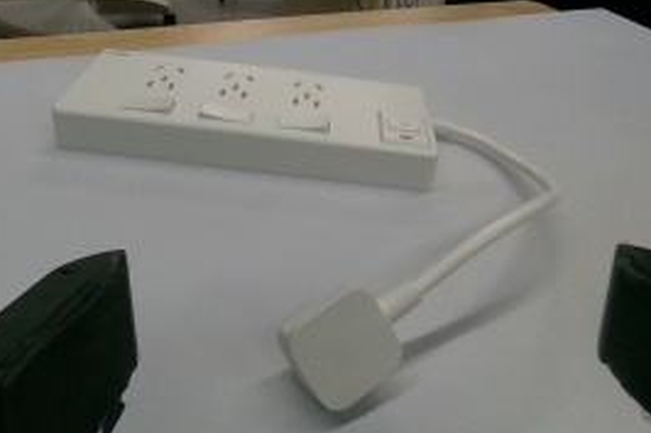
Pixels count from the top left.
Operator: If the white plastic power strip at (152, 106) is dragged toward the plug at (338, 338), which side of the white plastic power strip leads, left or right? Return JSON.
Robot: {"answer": "right"}
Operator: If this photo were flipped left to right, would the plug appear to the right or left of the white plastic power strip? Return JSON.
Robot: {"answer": "left"}
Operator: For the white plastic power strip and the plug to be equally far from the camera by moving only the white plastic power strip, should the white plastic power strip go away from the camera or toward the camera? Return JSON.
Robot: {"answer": "toward the camera"}
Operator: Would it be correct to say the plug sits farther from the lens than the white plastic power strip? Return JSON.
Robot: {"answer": "no"}
